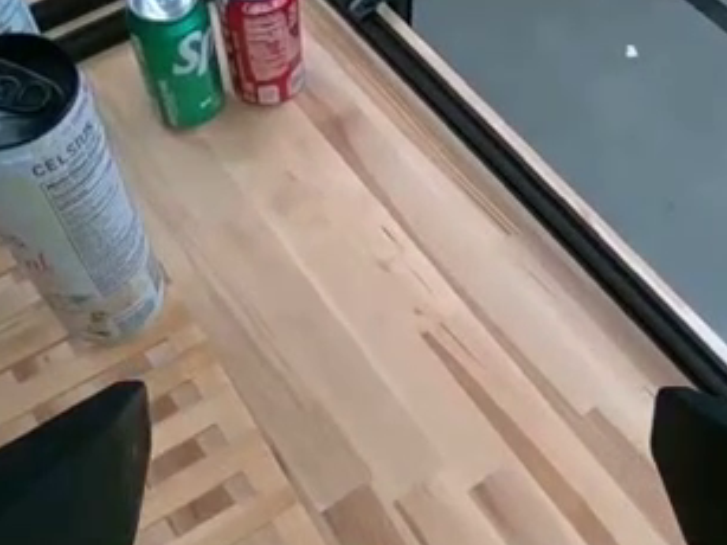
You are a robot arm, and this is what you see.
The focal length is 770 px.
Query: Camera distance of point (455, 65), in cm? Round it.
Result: approximately 186 cm
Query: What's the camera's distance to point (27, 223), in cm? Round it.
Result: approximately 29 cm
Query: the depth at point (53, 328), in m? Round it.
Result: approximately 0.39 m
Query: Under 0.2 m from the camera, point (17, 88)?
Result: no
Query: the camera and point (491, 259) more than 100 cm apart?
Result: no
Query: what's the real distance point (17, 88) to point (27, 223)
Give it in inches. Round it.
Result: approximately 2 in
